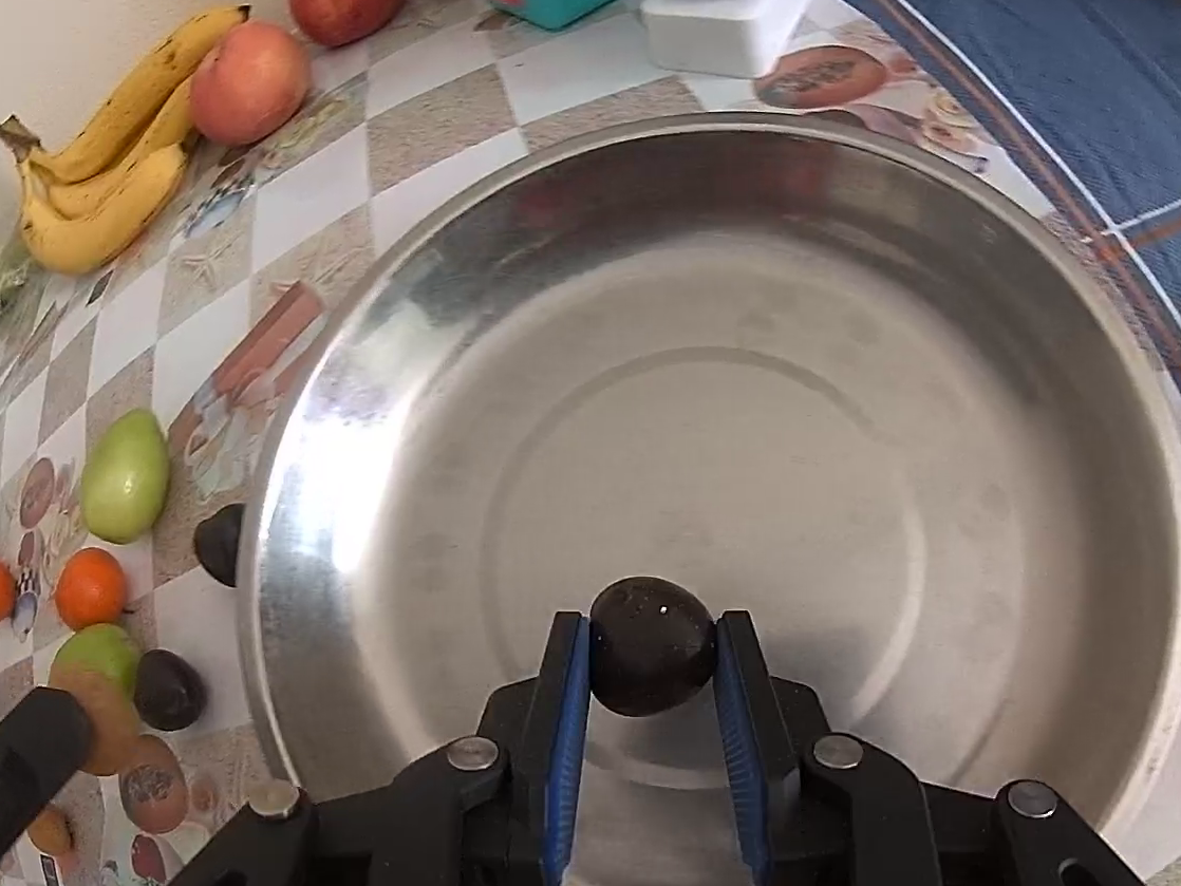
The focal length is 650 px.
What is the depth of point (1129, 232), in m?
0.15
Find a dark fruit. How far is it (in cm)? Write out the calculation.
Pixel: (655, 637)
Opposite edges: (652, 577), (654, 713)
Size in the image = sqrt((654 - 652)^2 + (713 - 577)^2) = 136 px
Actual size: about 2.6 cm
Depth = focal length * actual size / size in the image = 650 * 2.6 / 136 = 12.4 cm
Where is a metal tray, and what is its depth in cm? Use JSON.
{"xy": [779, 365], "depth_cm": 16.6}
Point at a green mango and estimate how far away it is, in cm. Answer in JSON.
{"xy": [127, 470], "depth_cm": 18.2}
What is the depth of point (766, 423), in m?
0.16
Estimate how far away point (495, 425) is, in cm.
17.9
